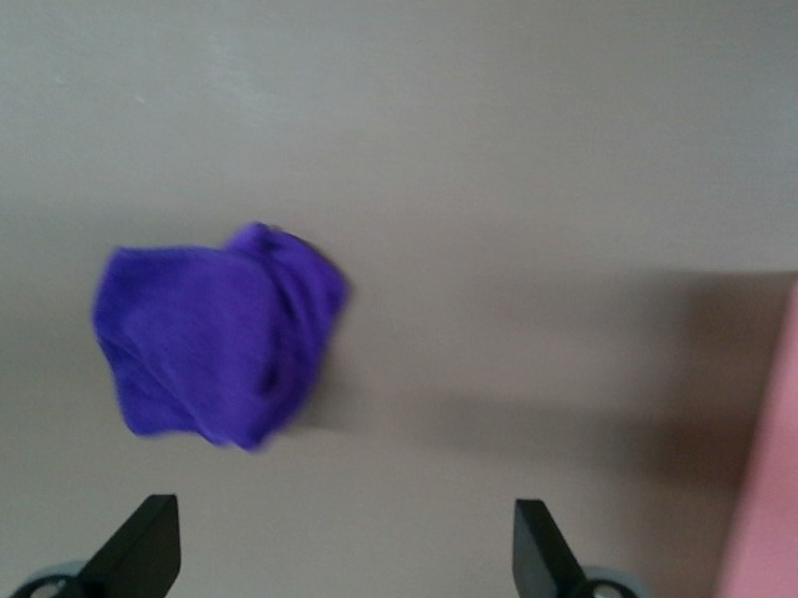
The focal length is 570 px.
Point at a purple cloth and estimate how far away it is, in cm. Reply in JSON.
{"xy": [214, 336], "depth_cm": 31.9}
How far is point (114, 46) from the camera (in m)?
0.35
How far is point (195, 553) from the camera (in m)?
0.42
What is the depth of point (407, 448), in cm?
37.6
